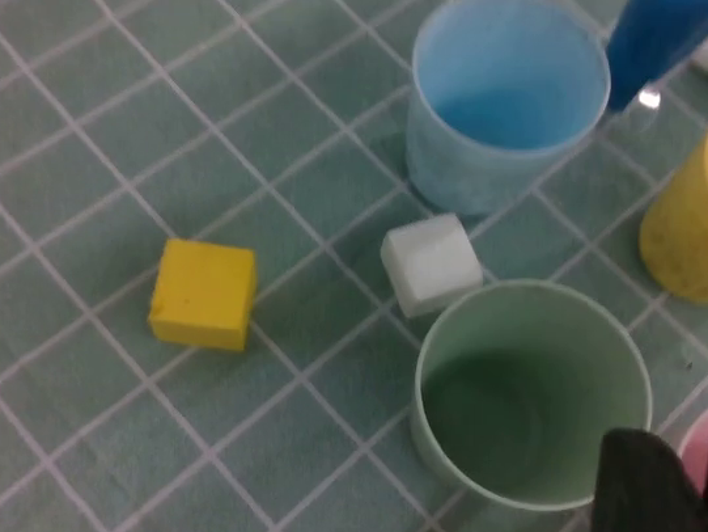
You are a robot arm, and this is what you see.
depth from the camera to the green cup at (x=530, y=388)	33.4 centimeters
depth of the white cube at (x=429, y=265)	33.3 centimeters
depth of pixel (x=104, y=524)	31.7 centimeters
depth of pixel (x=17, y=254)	36.1 centimeters
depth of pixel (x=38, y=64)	40.3 centimeters
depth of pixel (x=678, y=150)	40.6 centimeters
